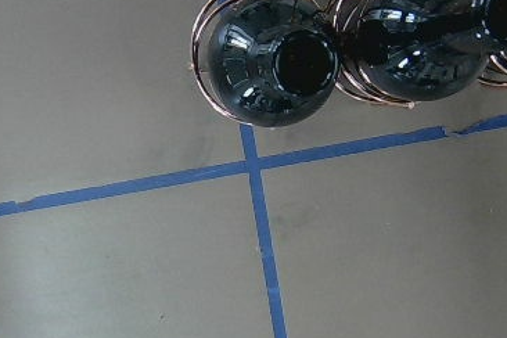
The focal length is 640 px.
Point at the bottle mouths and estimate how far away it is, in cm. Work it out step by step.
Position in the image: (286, 61)
Endpoints: (304, 29), (304, 96)
Apparent size = 96 - 29 = 67 px
Real size ≈ 2.5 cm
Distance = focal length × real size / apparent size = 640 × 2.5 / 67 = 23.9 cm
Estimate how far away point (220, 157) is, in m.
0.51
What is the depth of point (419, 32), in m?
0.33
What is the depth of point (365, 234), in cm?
51.7
